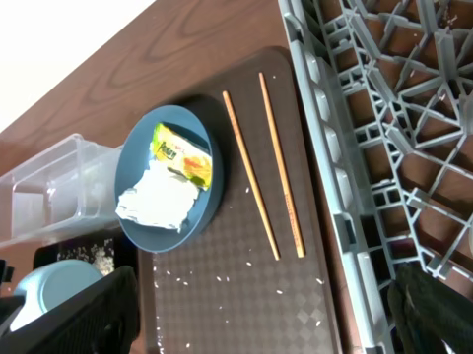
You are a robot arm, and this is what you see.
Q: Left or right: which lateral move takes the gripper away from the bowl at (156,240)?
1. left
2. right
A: 2. right
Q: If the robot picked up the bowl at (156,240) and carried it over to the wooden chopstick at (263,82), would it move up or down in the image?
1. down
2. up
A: 2. up
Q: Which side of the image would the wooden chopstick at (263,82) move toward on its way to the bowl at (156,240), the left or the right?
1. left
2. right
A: 1. left
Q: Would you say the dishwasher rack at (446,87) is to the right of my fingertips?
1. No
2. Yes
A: 2. Yes
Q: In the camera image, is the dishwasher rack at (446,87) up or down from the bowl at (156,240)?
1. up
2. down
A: 1. up
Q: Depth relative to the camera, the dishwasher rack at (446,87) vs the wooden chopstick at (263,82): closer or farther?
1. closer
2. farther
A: 1. closer
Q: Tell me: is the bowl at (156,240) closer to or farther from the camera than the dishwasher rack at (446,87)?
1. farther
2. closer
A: 1. farther
